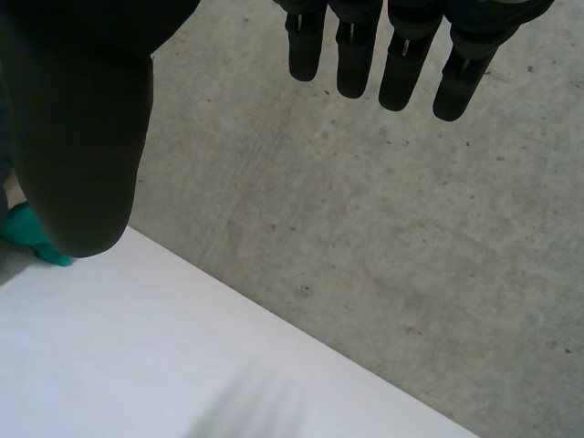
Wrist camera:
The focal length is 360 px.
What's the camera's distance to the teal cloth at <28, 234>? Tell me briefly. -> Looking through the camera, the teal cloth at <28, 234> is about 510 millimeters away.
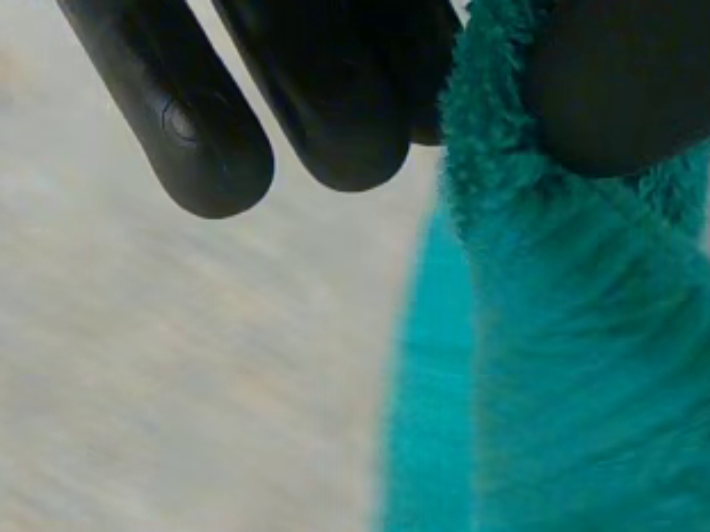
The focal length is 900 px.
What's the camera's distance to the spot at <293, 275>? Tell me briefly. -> Looking through the camera, the spot at <293, 275> is about 613 millimeters away.
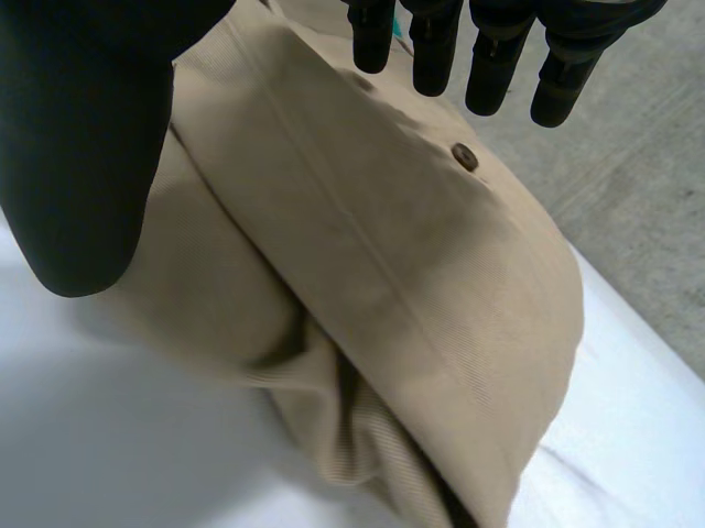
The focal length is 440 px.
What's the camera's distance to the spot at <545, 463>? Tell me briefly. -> Looking through the camera, the spot at <545, 463> is about 188 millimeters away.
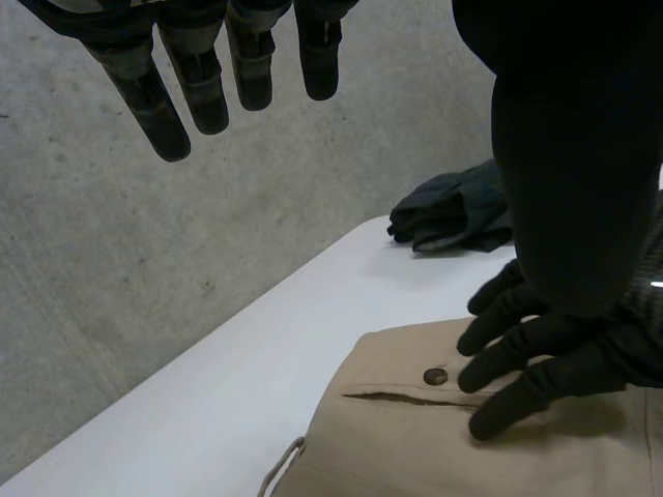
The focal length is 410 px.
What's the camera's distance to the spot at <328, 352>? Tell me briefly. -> Looking through the camera, the spot at <328, 352> is about 469 millimeters away.
